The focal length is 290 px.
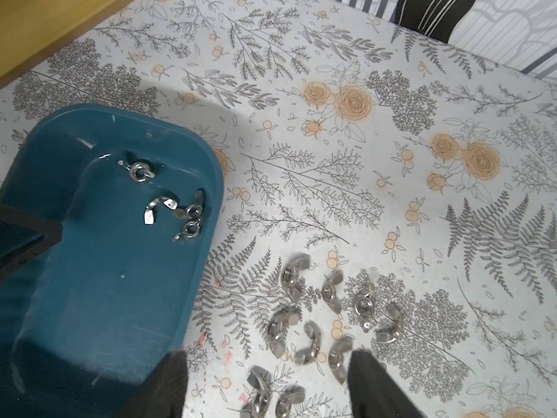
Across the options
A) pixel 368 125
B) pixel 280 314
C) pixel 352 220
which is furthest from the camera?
pixel 368 125

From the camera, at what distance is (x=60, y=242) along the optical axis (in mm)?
264

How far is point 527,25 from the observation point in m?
0.309

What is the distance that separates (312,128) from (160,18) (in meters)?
0.210

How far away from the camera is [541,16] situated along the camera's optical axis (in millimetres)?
298

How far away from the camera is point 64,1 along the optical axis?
11.98 inches

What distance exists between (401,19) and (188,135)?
0.297m

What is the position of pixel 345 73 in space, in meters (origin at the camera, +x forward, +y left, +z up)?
(0.320, -0.074, 0.140)

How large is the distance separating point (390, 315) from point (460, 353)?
0.071 m

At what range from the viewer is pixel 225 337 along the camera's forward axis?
26.2 centimetres

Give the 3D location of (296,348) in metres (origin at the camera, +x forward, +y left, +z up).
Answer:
(0.265, -0.016, -0.117)

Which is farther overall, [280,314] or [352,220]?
[352,220]

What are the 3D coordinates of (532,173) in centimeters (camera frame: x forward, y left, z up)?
(31.2, -26.6, 3.5)

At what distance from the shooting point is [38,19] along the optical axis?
29.9 centimetres

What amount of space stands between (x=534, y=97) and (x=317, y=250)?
294 millimetres

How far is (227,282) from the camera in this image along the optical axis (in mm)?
271

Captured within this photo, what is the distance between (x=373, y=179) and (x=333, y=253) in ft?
0.273

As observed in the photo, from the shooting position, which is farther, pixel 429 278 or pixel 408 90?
pixel 408 90

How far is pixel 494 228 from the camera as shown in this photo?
29.8 centimetres

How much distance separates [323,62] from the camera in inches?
12.63

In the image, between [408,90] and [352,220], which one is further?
[408,90]

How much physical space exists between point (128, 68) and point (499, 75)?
0.413m

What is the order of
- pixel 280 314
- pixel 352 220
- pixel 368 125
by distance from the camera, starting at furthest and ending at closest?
pixel 368 125, pixel 352 220, pixel 280 314
